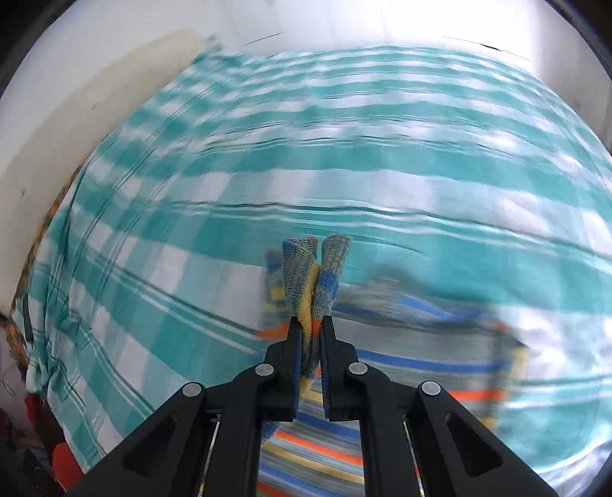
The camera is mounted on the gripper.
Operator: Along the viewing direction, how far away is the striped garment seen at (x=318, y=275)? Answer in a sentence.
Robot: The scene depth at the striped garment seen at (x=318, y=275) is 129 millimeters.
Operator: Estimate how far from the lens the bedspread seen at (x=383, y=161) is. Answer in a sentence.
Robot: The bedspread seen at (x=383, y=161) appears at a camera distance of 288 millimeters.
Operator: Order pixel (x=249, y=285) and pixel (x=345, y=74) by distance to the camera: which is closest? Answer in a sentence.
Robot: Of the two, pixel (x=249, y=285) and pixel (x=345, y=74), the one nearest the camera is pixel (x=249, y=285).
